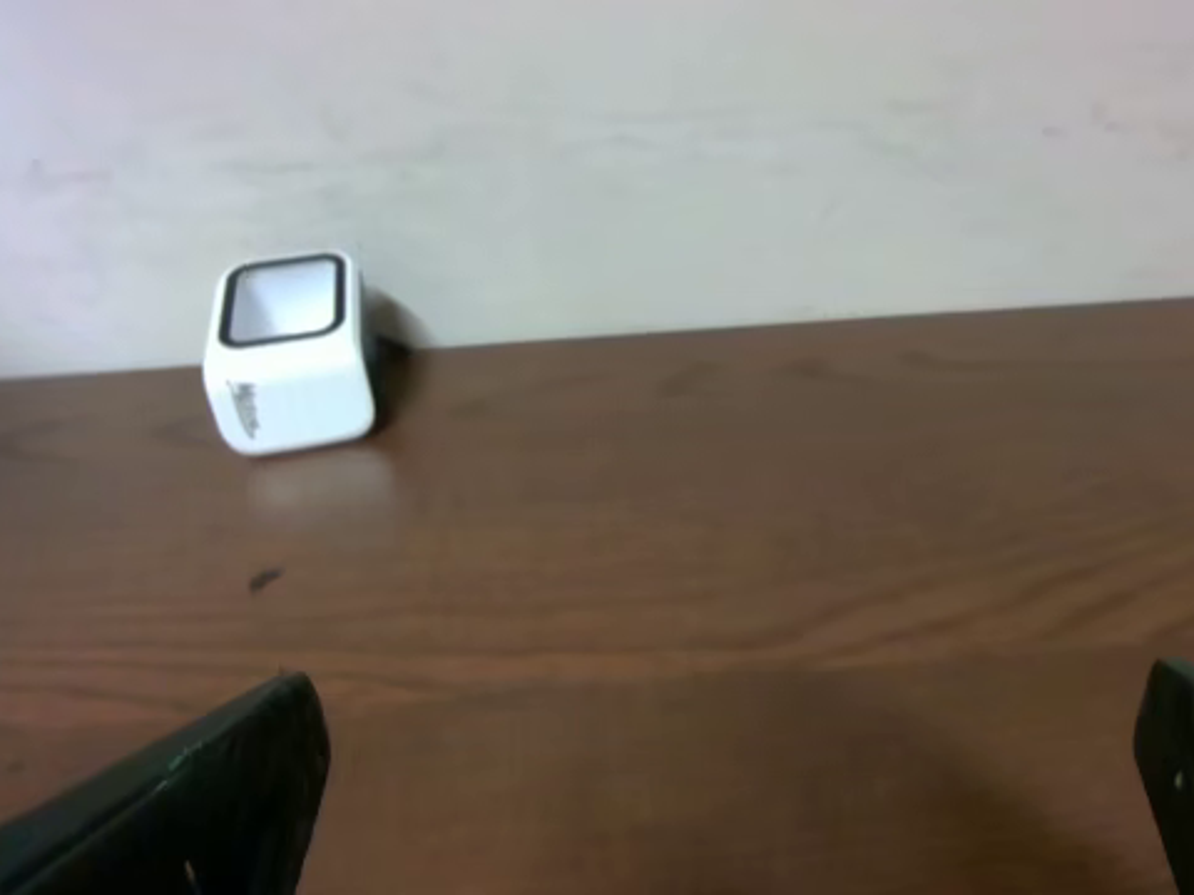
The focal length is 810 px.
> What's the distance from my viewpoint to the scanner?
About 46.0 centimetres.
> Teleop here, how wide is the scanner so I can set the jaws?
About 8.7 centimetres.
